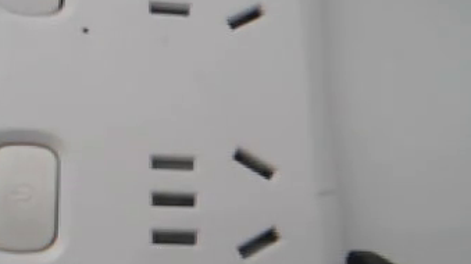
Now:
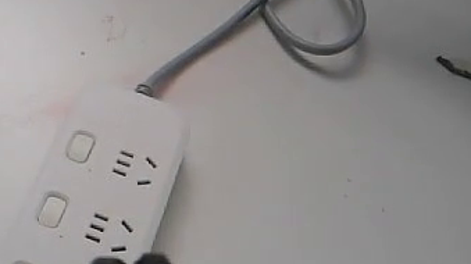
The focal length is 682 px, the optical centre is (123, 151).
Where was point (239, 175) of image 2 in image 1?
out of view
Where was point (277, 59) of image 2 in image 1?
out of view
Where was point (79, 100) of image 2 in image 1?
out of view
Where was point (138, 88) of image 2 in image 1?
out of view
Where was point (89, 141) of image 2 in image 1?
out of view
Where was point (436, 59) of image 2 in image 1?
out of view
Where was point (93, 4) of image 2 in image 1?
out of view
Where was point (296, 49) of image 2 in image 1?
out of view
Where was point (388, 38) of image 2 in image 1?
out of view
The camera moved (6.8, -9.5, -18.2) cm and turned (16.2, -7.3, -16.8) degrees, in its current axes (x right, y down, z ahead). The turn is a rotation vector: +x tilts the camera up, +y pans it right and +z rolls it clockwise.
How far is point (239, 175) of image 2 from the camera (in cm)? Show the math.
Same point in image 1: out of view, so can't triangulate
Depth ≈ 41.3 cm
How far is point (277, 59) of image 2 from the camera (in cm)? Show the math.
Same point in image 1: out of view, so can't triangulate
Depth ≈ 46.3 cm
